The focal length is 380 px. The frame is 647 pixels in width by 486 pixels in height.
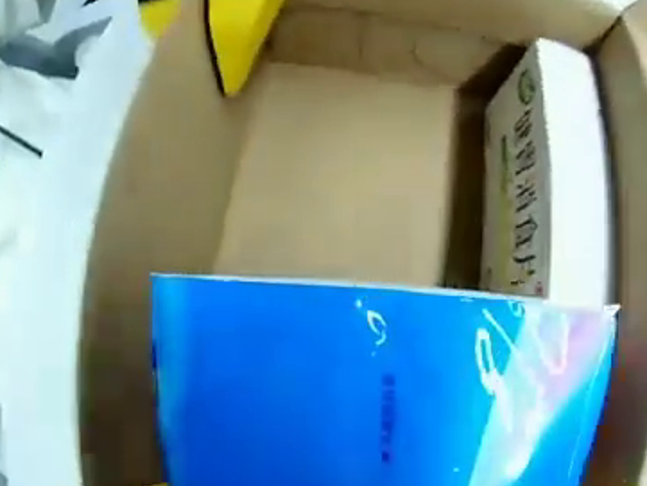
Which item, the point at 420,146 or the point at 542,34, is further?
the point at 420,146

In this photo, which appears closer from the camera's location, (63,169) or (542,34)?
(542,34)

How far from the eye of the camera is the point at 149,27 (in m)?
0.113

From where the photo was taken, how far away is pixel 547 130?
0.359ft

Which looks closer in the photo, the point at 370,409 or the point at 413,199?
the point at 370,409

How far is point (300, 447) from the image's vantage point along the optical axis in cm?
5.7

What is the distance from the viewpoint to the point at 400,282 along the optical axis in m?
0.164

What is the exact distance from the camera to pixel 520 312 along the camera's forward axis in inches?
2.33

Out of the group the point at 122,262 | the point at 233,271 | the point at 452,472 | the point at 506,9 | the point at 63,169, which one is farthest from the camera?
the point at 63,169

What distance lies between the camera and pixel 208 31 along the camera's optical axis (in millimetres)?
118

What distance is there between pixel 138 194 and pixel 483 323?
0.313 feet

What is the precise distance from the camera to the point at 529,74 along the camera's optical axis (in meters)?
0.125

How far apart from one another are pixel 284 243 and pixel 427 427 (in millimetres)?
123

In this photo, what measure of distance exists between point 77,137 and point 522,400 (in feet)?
0.828

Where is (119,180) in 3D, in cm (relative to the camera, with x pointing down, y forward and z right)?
(-1.9, 9.0, -5.4)

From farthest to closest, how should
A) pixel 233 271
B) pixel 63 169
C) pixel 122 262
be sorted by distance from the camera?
pixel 63 169 > pixel 233 271 > pixel 122 262

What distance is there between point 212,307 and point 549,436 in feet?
0.219

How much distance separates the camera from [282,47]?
17.5 cm

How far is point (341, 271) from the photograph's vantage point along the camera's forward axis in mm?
166

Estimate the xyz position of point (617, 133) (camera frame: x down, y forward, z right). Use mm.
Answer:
(-46, 102, 102)

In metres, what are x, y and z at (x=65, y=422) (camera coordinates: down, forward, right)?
(0.089, 0.157, -0.148)

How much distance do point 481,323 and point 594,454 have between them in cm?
8.1

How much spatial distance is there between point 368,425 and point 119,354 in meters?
0.078
